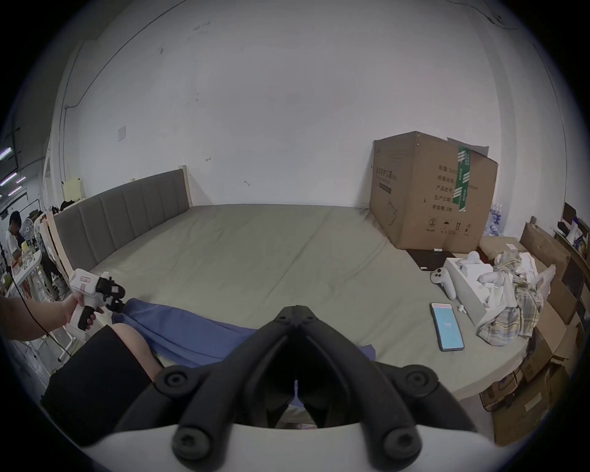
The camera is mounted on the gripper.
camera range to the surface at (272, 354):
64 millimetres
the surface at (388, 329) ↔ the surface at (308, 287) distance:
249 millimetres
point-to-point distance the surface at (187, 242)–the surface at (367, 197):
1195 millimetres
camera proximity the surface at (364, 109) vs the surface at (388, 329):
The surface at (388, 329)
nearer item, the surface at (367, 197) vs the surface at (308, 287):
The surface at (308, 287)
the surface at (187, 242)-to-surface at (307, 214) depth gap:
332 millimetres
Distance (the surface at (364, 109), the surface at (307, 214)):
840 millimetres
